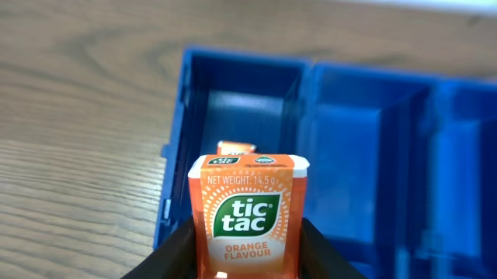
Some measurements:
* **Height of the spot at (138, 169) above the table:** 0.0 cm
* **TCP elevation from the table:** 17.2 cm
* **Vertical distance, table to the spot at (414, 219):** 6.7 cm
